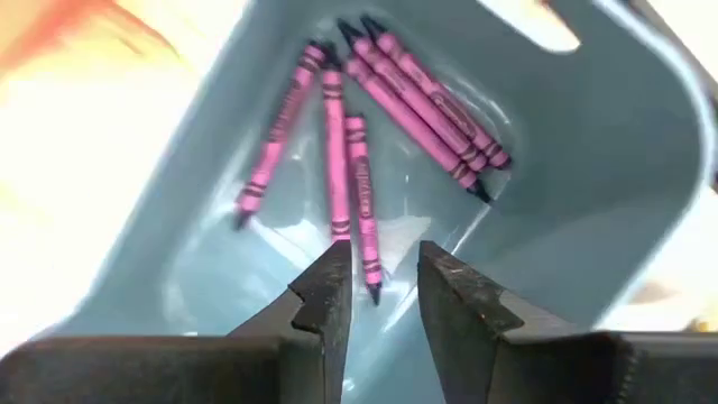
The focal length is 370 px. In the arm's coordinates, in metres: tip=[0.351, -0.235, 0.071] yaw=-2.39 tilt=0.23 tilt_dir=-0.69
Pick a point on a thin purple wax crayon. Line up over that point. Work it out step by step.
Thin purple wax crayon: at (375, 57)
Spot straight below the gripper: (383, 220)
Error right in the image ≈ -0.003 m
Error up in the image ≈ 0.073 m
Image right, in the arm's axes = (cos(yaw), sin(yaw)) = (cos(-2.39), sin(-2.39)) = (-0.731, -0.683)
Image up, in the arm's axes = (-sin(yaw), cos(yaw)) = (0.683, -0.731)
Move = error right × image right + error up × image up = -0.003 × (-0.731, -0.683) + 0.073 × (0.683, -0.731) = (0.052, -0.051) m
New position = tip + move = (0.351, -0.235) + (0.052, -0.051) = (0.403, -0.286) m
Distance to move = √(0.052² + (-0.051)²) = 0.073 m
Lined up before moving (within 0.02 m)? 0.073 ≥ 0.02, so no
